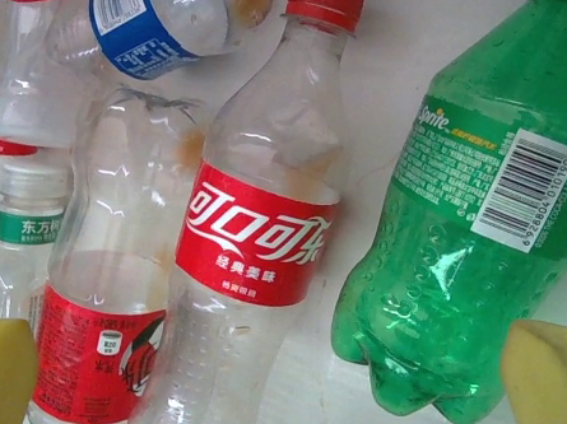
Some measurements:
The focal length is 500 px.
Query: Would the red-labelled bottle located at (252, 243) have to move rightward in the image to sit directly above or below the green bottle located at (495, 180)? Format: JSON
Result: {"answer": "yes"}
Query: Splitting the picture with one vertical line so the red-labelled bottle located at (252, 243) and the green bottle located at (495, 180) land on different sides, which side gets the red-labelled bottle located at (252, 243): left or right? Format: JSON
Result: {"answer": "left"}
